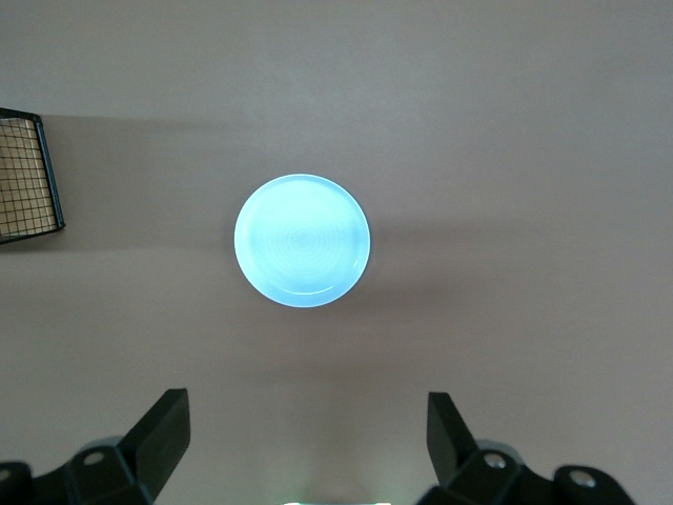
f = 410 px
Say the depth of the surface at [655, 112].
52.0 centimeters

Distance of the surface at [477, 176] from the lens?
54.5 centimeters

How far is the surface at [239, 397] to the surface at [322, 409]?
13.1 centimeters

Checking: how far is the surface at [258, 254] from my camera right now?
57.4 centimeters

